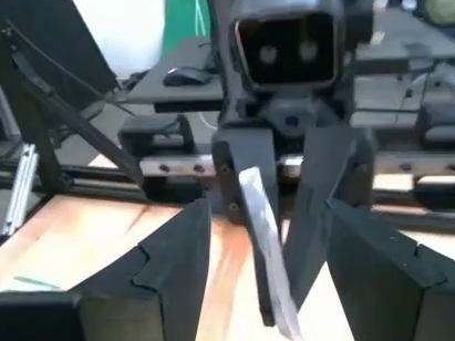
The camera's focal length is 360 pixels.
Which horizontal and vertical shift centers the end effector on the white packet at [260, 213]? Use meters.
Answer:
0.002 left / 0.015 down
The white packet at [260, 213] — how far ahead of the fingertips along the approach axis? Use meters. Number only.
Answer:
0.024
